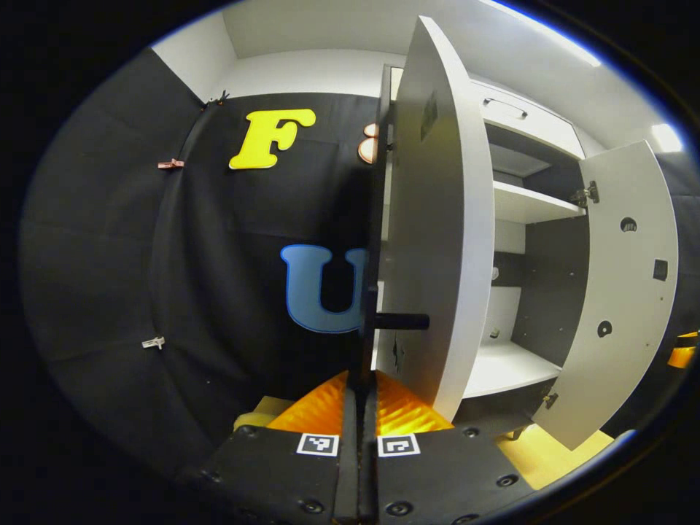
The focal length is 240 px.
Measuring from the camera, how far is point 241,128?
1.931 ft

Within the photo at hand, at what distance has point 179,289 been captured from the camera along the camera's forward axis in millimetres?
577

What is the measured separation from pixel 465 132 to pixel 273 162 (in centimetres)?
63.8

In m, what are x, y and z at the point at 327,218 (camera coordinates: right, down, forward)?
(-0.063, -0.136, 0.623)

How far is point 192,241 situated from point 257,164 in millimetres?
322

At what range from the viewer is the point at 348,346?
2.109 feet

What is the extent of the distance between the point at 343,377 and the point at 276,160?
0.671m

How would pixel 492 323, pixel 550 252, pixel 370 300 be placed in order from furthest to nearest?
pixel 492 323
pixel 550 252
pixel 370 300

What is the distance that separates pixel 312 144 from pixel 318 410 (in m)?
0.722

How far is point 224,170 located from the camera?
586mm

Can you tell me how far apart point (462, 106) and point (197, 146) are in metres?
0.825

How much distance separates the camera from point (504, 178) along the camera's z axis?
528mm

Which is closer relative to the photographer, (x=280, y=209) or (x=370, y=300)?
(x=370, y=300)

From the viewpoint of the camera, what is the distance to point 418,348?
0.463 feet

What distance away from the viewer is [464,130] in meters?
0.093

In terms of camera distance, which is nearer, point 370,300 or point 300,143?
point 370,300

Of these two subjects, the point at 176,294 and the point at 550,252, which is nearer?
the point at 550,252

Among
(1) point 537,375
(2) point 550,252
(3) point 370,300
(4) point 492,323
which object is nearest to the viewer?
(3) point 370,300

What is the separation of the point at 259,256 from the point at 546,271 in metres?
0.756

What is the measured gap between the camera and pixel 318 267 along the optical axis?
62.4 cm

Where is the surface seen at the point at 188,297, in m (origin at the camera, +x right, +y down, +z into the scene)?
(-0.496, 0.119, 0.583)

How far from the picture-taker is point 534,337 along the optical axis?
43.2 centimetres

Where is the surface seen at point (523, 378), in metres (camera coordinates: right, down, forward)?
(0.345, 0.263, 0.314)
